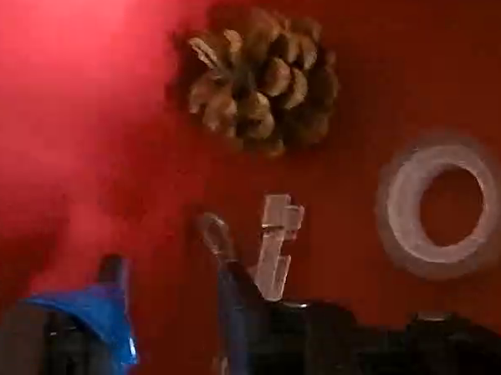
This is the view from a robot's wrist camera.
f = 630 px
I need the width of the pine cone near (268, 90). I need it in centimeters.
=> Roughly 5 centimeters.
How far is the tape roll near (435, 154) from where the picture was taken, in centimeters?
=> I'd estimate 18 centimeters.
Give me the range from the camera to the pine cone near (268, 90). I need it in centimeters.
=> I'd estimate 20 centimeters.
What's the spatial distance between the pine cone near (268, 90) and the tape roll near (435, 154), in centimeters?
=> That's roughly 6 centimeters.
